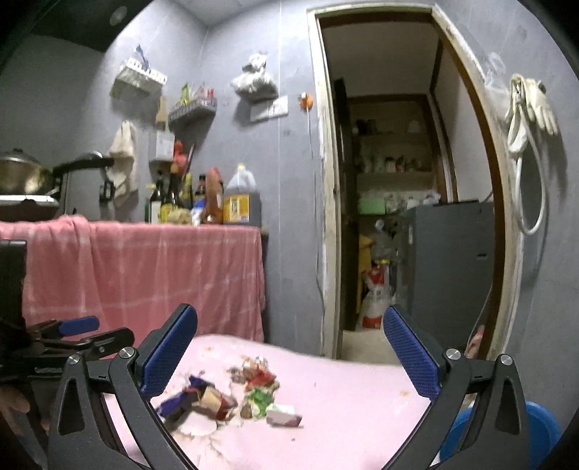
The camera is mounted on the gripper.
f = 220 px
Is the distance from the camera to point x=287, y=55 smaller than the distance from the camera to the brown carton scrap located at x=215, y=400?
no
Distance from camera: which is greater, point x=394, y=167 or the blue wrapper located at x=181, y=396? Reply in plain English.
Comparing the blue wrapper located at x=181, y=396 and point x=394, y=167, the more distant object is point x=394, y=167.
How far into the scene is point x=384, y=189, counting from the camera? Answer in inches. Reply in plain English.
The camera is separated from point x=384, y=189 by 72.1 in.
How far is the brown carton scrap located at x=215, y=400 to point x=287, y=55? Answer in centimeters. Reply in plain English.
Measured in 3D, the distance from the brown carton scrap located at x=215, y=400 to point x=287, y=55 is 119.7 cm.
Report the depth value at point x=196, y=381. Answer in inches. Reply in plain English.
Point x=196, y=381 lies at roughly 9.0 in from the camera.
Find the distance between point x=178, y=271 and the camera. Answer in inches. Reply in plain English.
In camera coordinates, point x=178, y=271 has a depth of 17.1 in.
